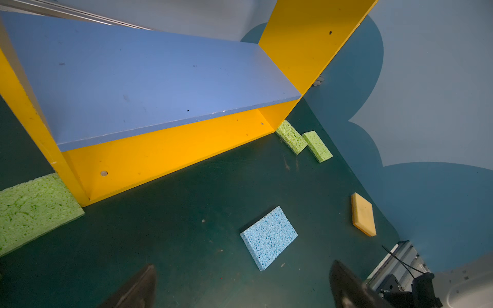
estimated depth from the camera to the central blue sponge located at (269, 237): 0.36 m.
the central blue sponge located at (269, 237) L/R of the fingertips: Right.
